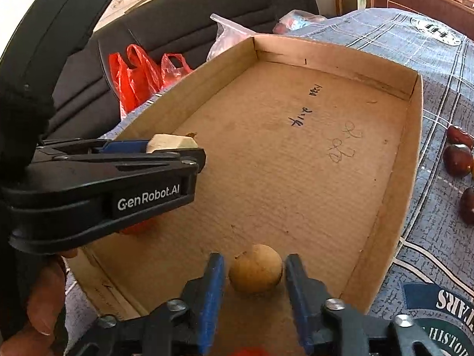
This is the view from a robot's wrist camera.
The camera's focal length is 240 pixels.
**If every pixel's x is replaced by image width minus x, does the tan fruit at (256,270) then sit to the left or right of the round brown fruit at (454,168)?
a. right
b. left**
a

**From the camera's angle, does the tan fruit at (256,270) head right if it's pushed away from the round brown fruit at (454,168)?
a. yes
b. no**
b

